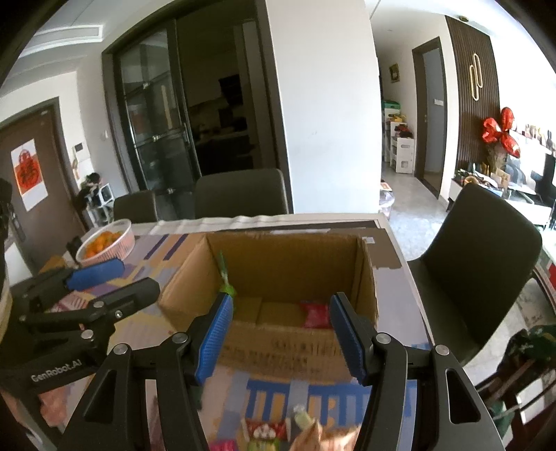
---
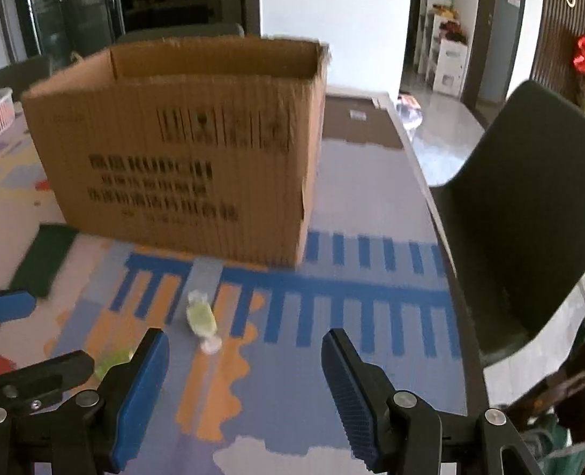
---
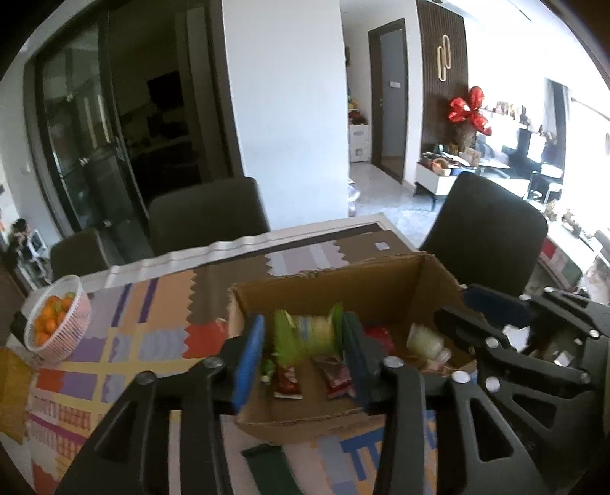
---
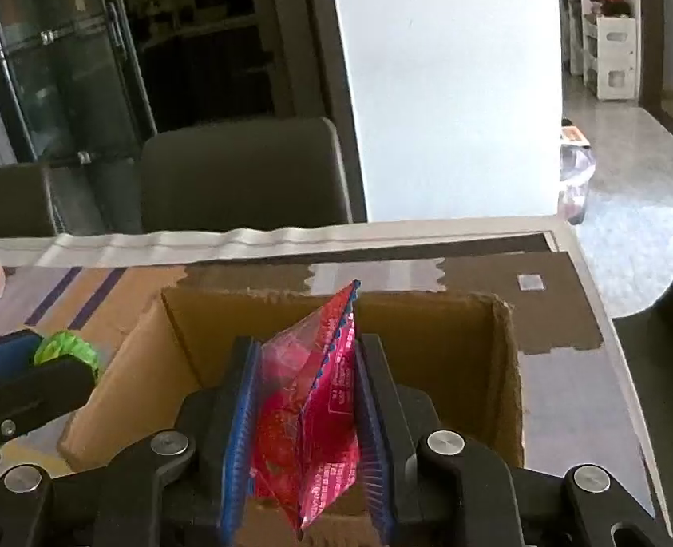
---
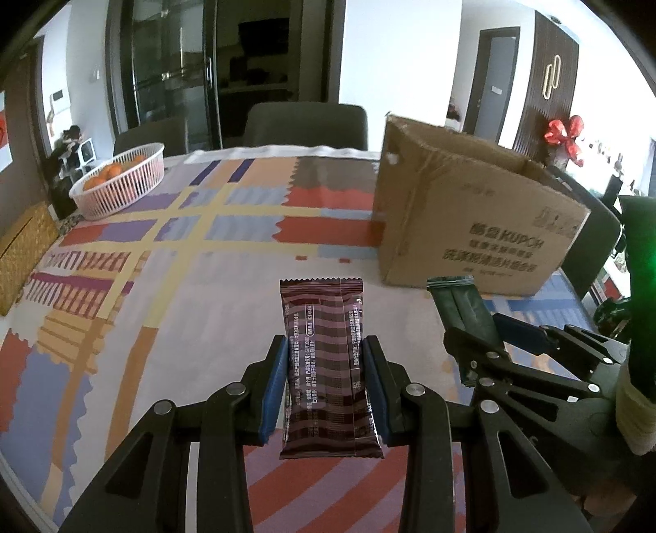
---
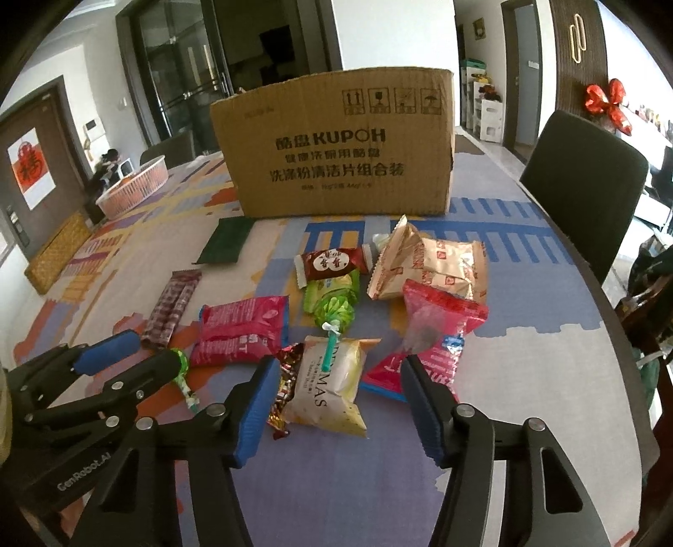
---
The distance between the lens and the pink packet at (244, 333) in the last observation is 0.16 meters.
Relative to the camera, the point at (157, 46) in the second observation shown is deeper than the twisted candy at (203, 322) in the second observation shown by 0.06 meters.
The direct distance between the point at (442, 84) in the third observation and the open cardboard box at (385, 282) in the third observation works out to 2.52 meters.
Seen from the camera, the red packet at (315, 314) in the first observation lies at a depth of 0.32 meters.
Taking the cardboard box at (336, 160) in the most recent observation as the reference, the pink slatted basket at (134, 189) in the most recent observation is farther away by 0.26 meters.
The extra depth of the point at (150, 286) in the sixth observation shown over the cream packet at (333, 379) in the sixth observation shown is 0.12 meters.
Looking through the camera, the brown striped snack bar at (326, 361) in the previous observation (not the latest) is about 0.11 meters away.
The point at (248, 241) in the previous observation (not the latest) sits 0.30 meters from the camera.
